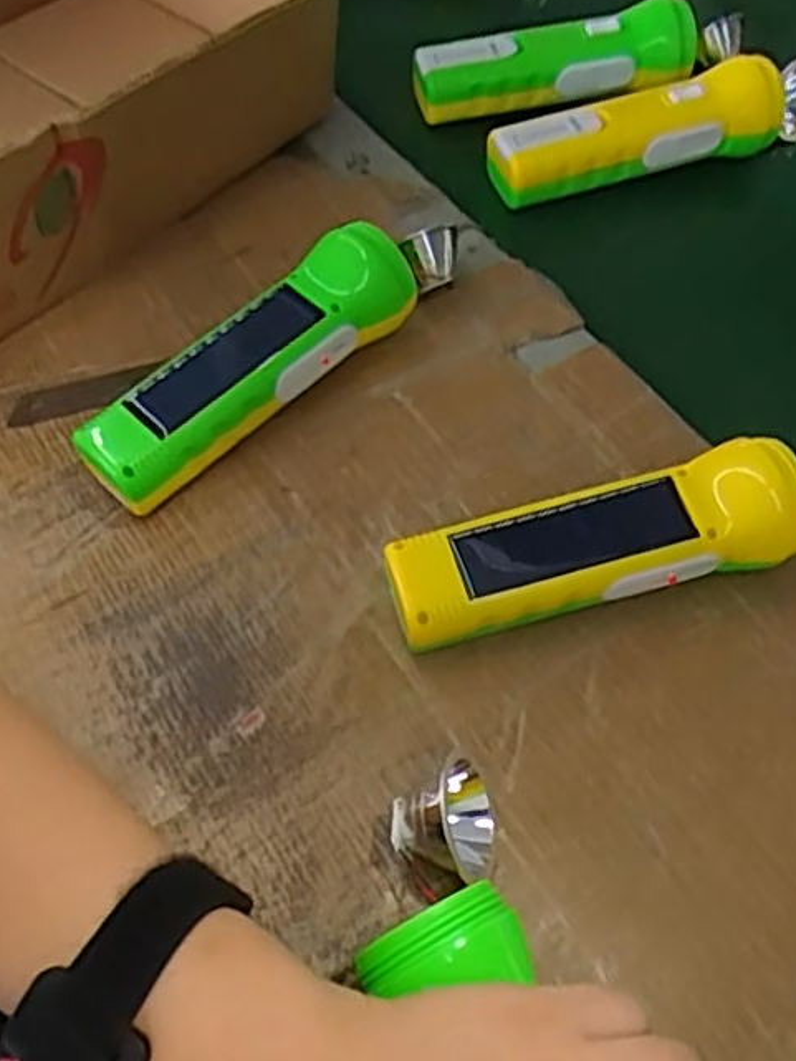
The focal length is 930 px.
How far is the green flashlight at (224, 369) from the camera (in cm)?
41.8
